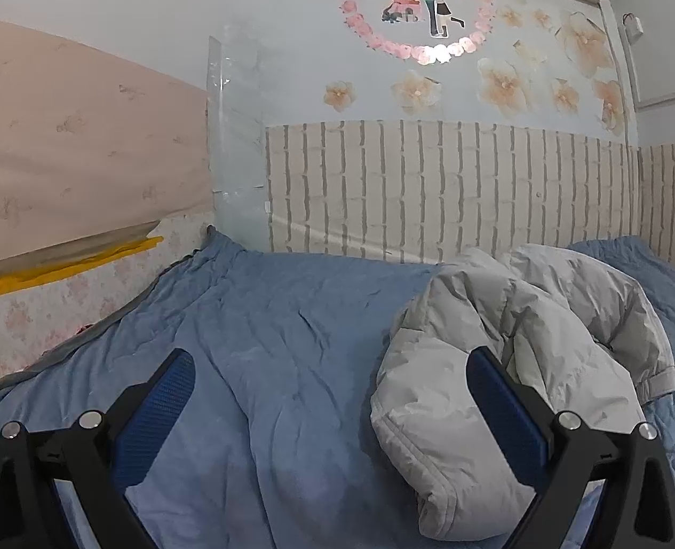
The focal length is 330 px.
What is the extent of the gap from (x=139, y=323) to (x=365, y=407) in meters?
0.627

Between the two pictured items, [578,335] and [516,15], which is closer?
[578,335]

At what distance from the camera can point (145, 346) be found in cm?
66.1

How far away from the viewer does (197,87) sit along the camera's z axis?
3.763 ft

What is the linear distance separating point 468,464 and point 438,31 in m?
1.552

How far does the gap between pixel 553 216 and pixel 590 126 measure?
0.509 meters

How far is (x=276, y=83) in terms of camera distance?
1.290 metres

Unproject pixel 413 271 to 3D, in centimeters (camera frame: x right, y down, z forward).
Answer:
(28.4, -1.2, 121.6)

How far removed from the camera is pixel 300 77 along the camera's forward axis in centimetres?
127.0

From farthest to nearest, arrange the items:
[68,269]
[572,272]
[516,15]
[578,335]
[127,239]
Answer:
[516,15] > [127,239] > [68,269] > [572,272] > [578,335]

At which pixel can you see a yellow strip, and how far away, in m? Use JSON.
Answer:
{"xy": [64, 270], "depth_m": 0.629}

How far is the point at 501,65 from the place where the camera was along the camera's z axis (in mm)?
1113

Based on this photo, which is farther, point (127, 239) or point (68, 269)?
point (127, 239)

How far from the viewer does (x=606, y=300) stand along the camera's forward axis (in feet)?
1.636

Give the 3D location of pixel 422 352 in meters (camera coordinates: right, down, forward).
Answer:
(0.126, 0.115, 0.467)

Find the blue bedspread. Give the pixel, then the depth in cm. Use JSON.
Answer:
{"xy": [265, 346], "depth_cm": 68.0}

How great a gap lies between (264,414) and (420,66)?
4.592 feet

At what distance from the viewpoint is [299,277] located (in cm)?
117.5

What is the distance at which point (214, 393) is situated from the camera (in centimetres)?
49.8

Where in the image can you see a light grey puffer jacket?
(505, 362)
